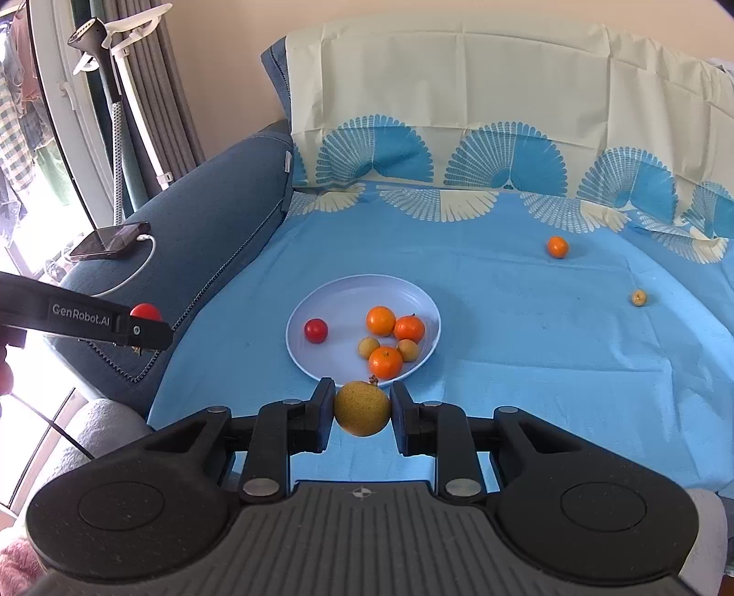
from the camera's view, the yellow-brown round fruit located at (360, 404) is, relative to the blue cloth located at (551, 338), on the left.
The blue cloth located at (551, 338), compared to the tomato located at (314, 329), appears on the right side in the image.
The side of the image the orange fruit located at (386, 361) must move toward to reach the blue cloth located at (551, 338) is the right.
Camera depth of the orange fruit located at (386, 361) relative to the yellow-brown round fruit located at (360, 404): farther.
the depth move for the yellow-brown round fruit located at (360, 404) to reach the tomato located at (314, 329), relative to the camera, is farther
